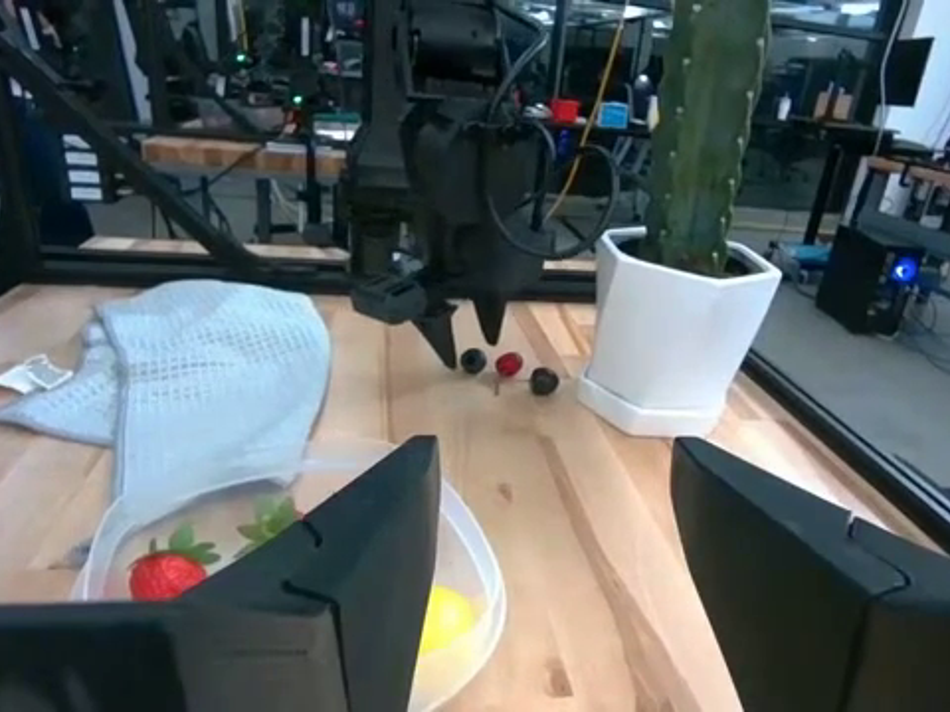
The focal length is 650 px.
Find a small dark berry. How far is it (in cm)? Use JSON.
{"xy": [472, 356], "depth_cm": 55.5}
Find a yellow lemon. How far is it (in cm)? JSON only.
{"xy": [450, 616], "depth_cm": 25.1}
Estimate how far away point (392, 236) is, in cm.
69.9
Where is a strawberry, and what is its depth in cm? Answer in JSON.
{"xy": [169, 570], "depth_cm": 28.6}
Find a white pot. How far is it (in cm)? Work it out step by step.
Location: (679, 317)
Opposite edges: (597, 324), (747, 349)
Apparent size = sqrt((747 - 597)^2 + (349 - 324)^2) = 152 px
Actual size ≈ 11.0 cm
Depth = focal length * actual size / apparent size = 650 * 11.0 / 152 = 47.0 cm
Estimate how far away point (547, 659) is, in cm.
30.0
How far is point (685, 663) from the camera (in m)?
0.305
